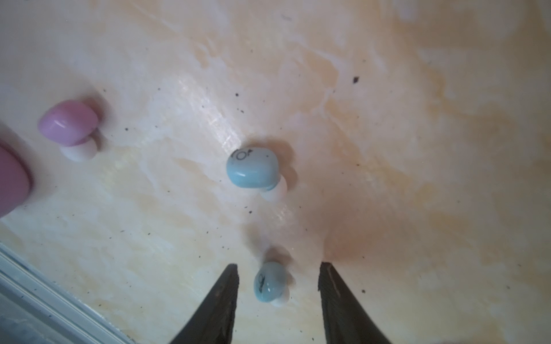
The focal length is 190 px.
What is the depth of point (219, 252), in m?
0.114
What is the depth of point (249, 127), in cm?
8.2
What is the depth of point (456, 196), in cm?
8.1
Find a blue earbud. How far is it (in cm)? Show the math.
Location: (269, 283)
Edges: (254, 280), (287, 283)
Apparent size = sqrt((287 - 254)**2 + (283 - 280)**2) = 33 px
Real size ~ 1.8 cm
Depth = focal length * real size / apparent size = 190 * 1.8 / 33 = 10.4 cm
